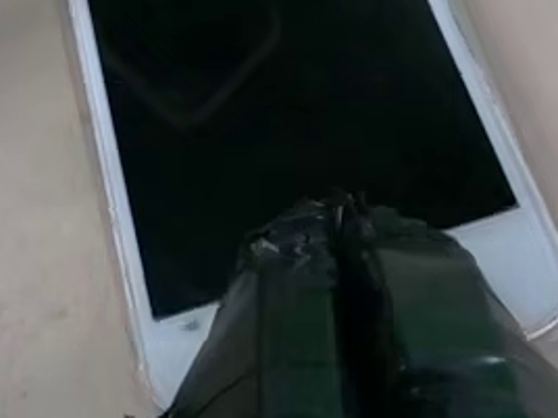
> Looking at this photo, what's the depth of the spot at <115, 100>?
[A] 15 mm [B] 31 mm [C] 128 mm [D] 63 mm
[C] 128 mm
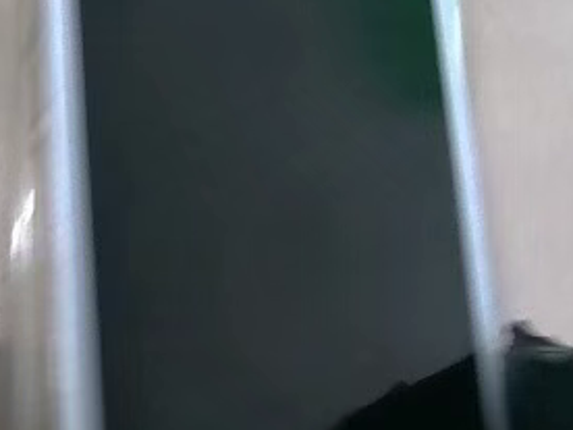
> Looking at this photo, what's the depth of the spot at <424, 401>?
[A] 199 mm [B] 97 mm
[B] 97 mm
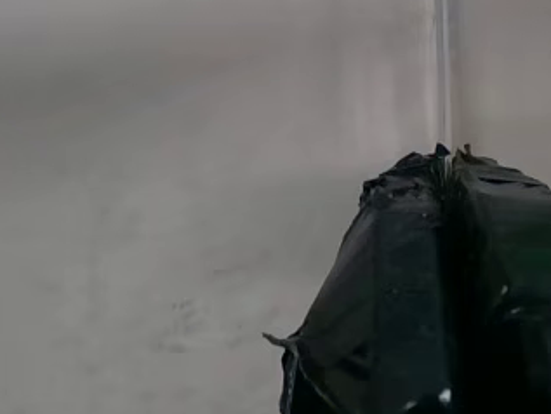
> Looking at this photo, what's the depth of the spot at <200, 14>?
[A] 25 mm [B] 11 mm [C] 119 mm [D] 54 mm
[C] 119 mm
